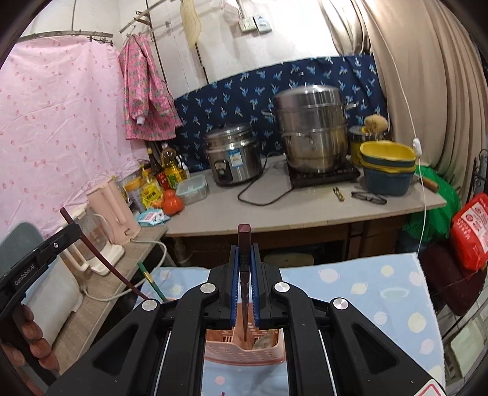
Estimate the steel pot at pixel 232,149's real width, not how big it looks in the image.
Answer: 23.4 centimetres
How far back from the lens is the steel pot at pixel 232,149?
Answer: I'd estimate 77.9 centimetres.
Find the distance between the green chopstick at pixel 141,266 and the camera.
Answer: Roughly 26.1 centimetres from the viewpoint.
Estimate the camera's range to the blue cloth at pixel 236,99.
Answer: It's 91.2 centimetres away.
